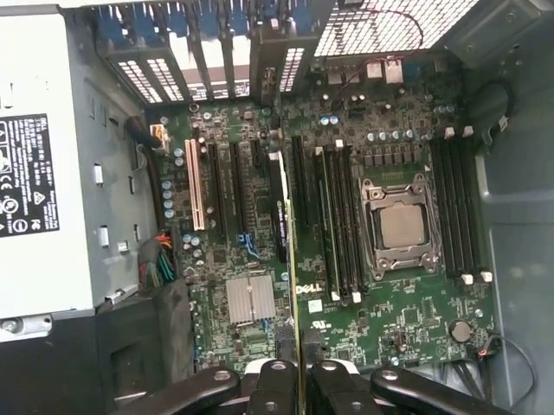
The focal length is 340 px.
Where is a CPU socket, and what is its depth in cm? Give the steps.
Position in the image: (402, 237)
Edge pixels: (393, 186), (406, 267)
Apparent size = sqrt((406 - 393)^2 + (267 - 186)^2) = 82 px
Real size ≈ 8.2 cm
Distance from the camera = focal length * real size / apparent size = 340 * 8.2 / 82 = 34.0 cm
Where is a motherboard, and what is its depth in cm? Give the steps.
Position in the image: (387, 276)
Edge pixels: (174, 252), (477, 204)
Apparent size = sqrt((477 - 174)^2 + (252 - 204)^2) = 307 px
Real size ≈ 30.9 cm
Distance from the camera = focal length * real size / apparent size = 340 * 30.9 / 307 = 34.2 cm
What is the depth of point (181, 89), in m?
0.299
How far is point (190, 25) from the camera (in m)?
0.219
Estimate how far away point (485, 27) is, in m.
0.267
